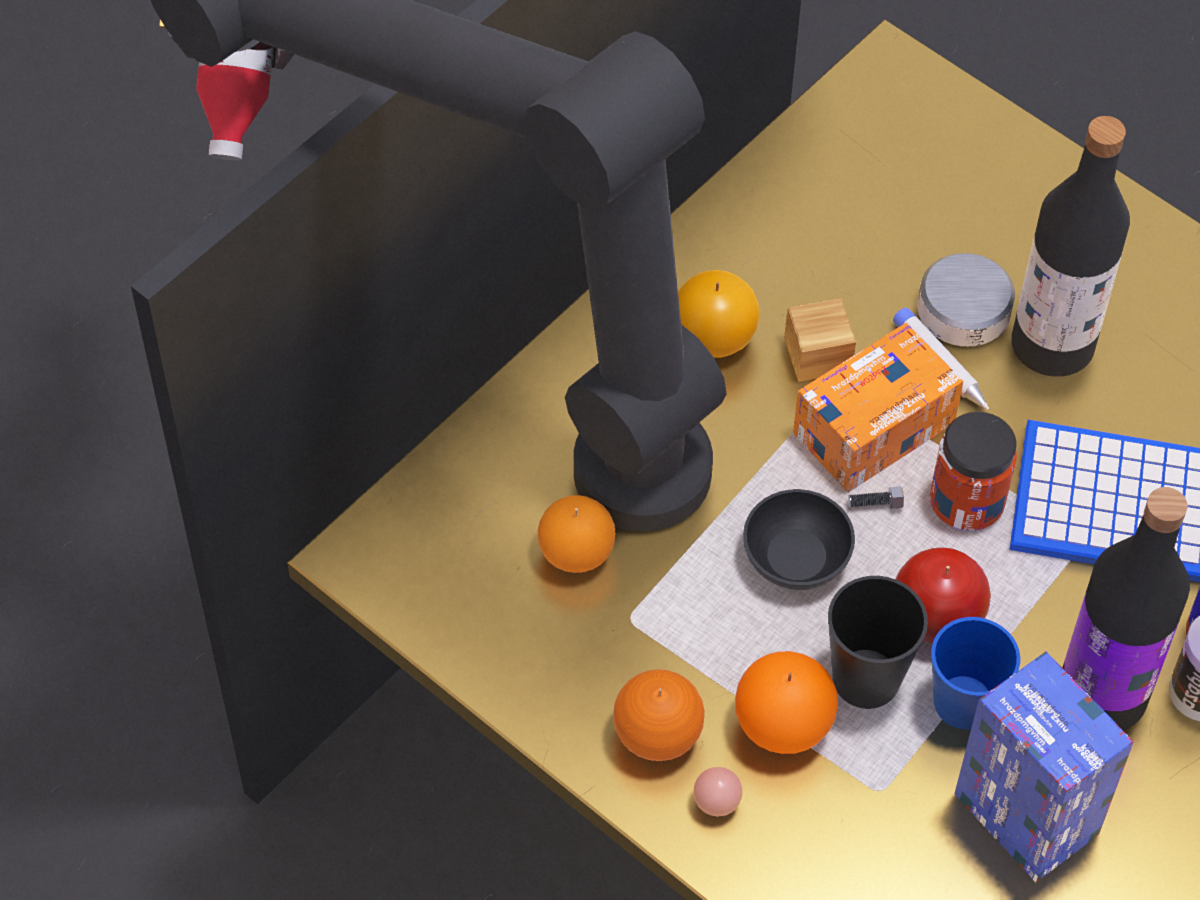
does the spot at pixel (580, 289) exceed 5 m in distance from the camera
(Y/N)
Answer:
N
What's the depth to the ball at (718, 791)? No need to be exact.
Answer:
2.3 m
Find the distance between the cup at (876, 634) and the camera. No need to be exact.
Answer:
2.3 m
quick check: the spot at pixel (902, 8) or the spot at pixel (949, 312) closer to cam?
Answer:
The spot at pixel (949, 312)
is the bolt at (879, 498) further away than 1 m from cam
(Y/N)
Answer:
Y
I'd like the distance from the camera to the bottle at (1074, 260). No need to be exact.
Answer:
2.4 m
